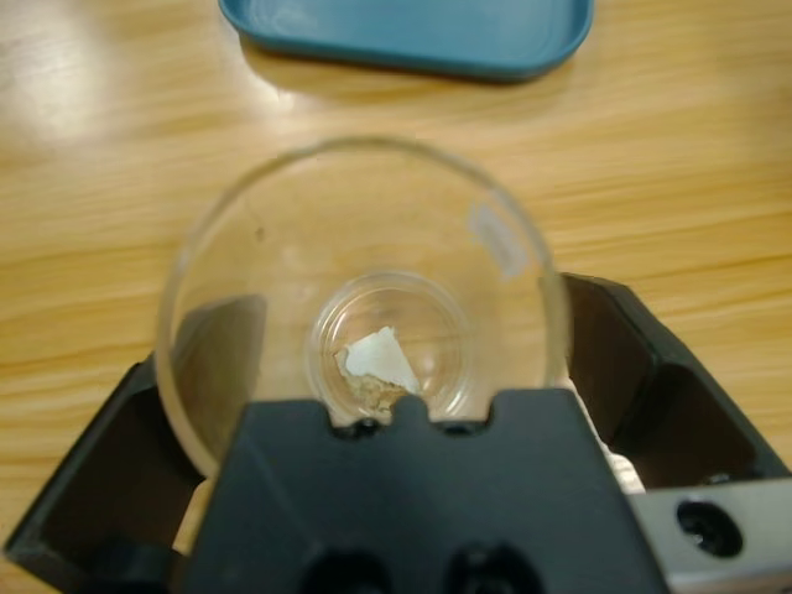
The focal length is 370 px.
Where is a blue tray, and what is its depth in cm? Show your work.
Pixel: (493, 40)
Opposite edges: (253, 40), (582, 40)
Size in the image = 582 − 253 = 329 px
Physical size ≈ 14.4 cm
Depth = focal length × physical size ÷ size in the image = 370 × 14.4 ÷ 329 = 16.2 cm
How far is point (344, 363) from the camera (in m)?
0.142
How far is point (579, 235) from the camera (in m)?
0.152
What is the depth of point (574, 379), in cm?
10.1
